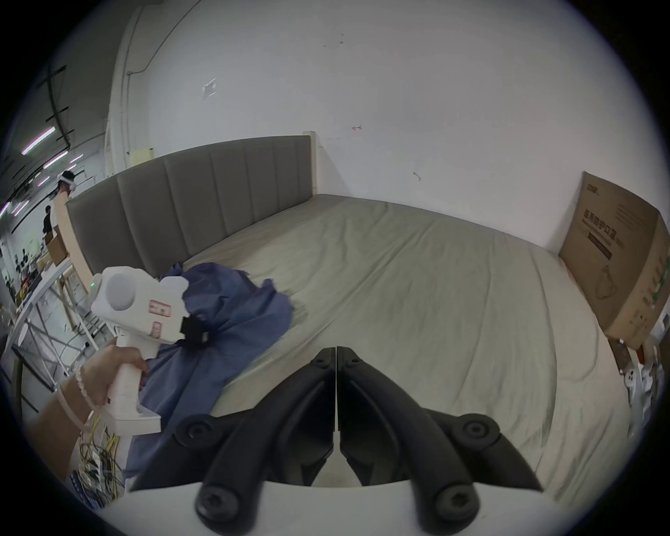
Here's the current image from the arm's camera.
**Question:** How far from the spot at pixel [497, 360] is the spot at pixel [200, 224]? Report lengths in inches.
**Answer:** I'd say 34.1 in.

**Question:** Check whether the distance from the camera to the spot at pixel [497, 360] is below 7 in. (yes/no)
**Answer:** No.

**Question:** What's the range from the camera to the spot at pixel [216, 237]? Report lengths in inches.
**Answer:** About 25.0 in.

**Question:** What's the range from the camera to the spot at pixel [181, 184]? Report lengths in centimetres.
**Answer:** The camera is 45.3 cm from the spot at pixel [181, 184].

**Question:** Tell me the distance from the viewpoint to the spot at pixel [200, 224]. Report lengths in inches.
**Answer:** About 22.0 in from the camera.

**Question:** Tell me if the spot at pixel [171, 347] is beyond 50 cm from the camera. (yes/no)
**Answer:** No.

